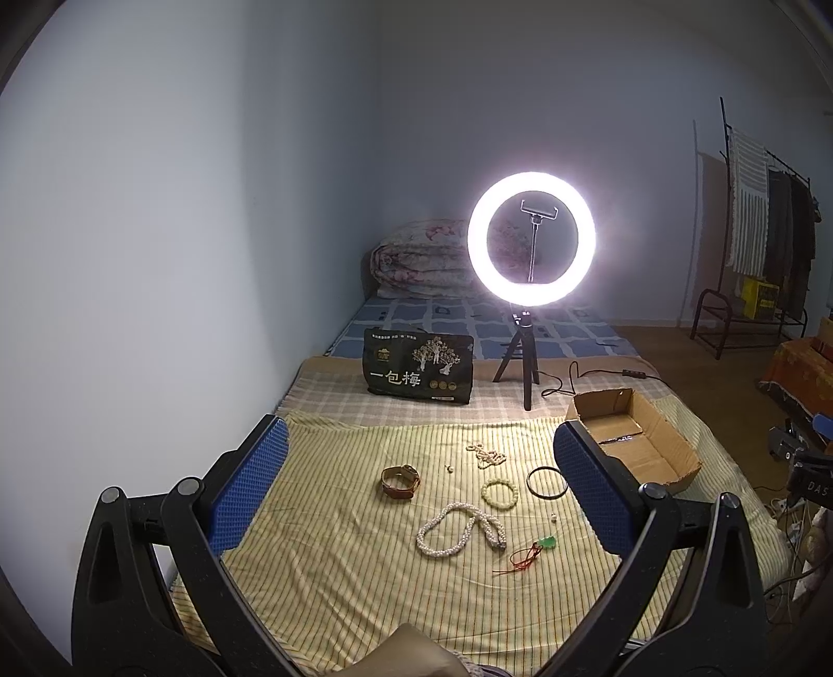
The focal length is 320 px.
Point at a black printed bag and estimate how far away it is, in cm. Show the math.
Location: (417, 365)
Opposite edges: (363, 362), (472, 369)
Size in the image = sqrt((472 - 363)^2 + (369 - 362)^2) = 109 px
Physical size: about 23.4 cm
Depth = focal length * physical size / size in the image = 320 * 23.4 / 109 = 68.7 cm
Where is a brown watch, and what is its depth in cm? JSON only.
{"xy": [409, 473], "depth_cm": 46.7}
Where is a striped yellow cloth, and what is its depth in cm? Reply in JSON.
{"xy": [328, 563], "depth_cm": 32.3}
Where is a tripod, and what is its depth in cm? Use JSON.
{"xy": [525, 335], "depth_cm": 64.1}
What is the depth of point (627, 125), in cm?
138.5
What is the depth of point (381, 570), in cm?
31.8
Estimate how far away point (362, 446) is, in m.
0.540
